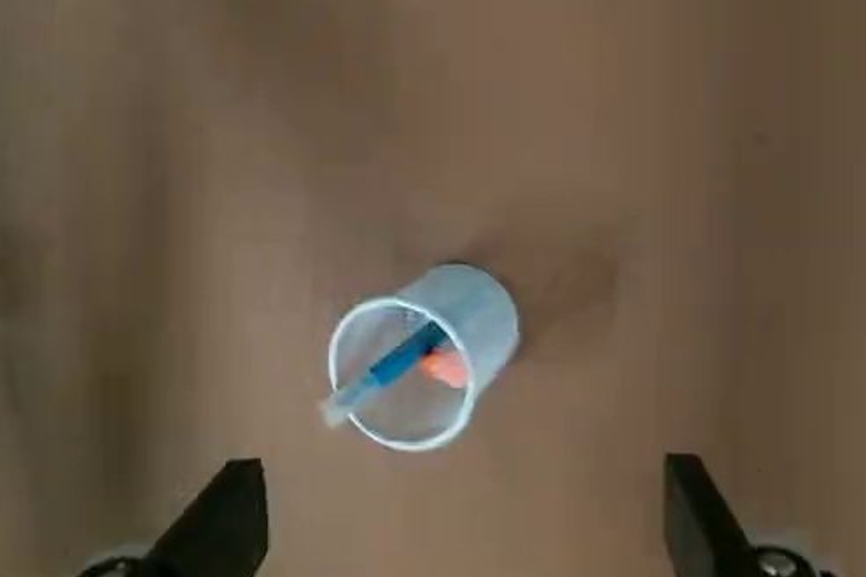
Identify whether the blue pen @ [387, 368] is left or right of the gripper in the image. left
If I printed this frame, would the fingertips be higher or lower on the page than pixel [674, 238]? lower
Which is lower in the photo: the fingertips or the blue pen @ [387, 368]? the fingertips
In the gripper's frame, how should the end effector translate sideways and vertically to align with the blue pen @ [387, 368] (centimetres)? left: 6.2, down: 5.7
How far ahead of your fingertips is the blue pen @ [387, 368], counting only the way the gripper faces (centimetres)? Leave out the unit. 23.3
